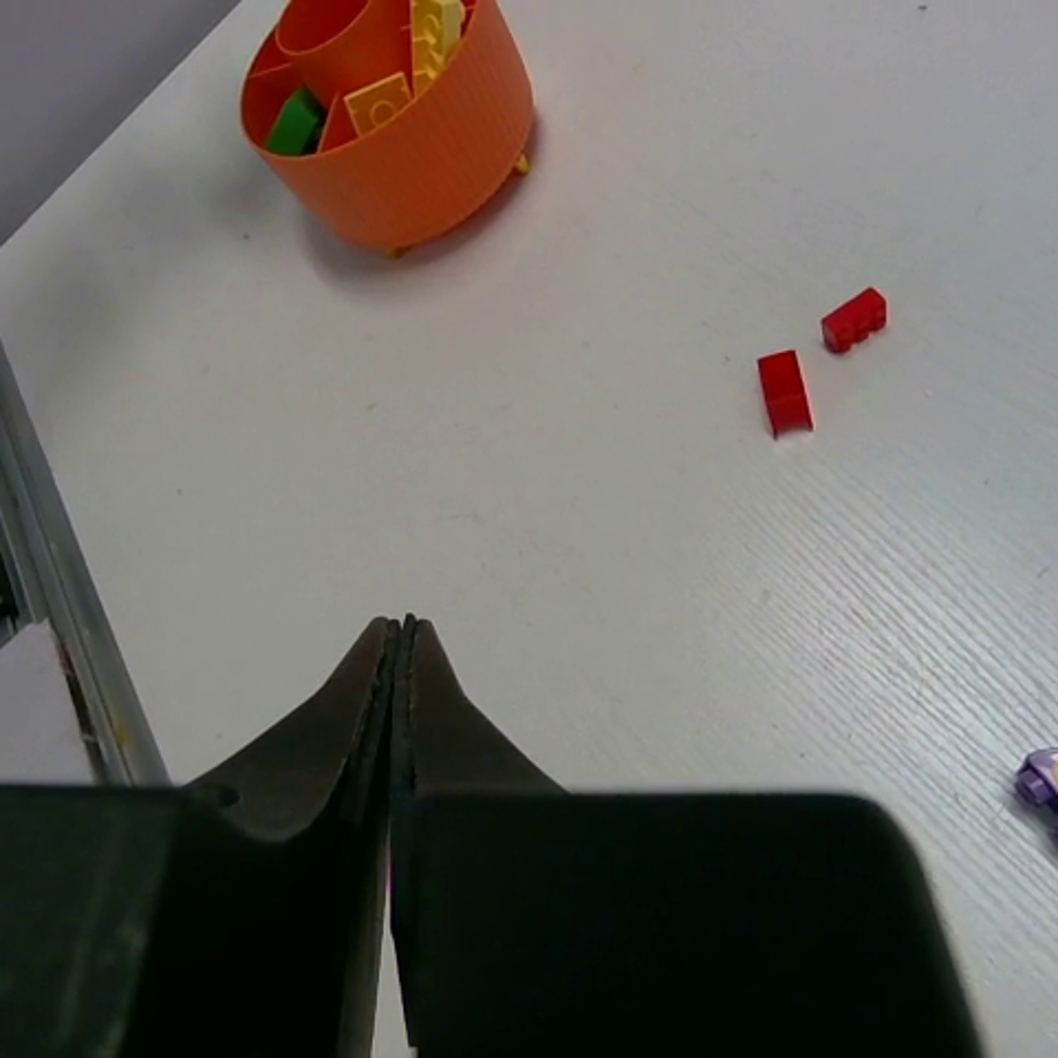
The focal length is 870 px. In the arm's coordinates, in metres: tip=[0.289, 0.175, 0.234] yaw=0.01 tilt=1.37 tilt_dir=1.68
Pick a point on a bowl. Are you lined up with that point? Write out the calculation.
Bowl: at (395, 133)
Where the gripper would land, going straight down: (675, 821)
Gap right in the image: about -0.078 m
Gap up in the image: about 0.311 m
Image right, in the arm's axes = (cos(yaw), sin(yaw)) = (cos(0.01), sin(0.01)) = (1.000, 0.010)
Image up, in the arm's axes = (-sin(yaw), cos(yaw)) = (-0.010, 1.000)
Move = gap right * image right + gap up * image up = -0.078 * (1.000, 0.010) + 0.311 * (-0.010, 1.000) = (-0.081, 0.310) m
New position = tip + move = (0.289, 0.175) + (-0.081, 0.310) = (0.208, 0.485) m
Distance to move = sqrt((-0.081)^2 + 0.310^2) = 0.320 m
Lined up (within 0.02 m)? 0.320 >= 0.02, so no
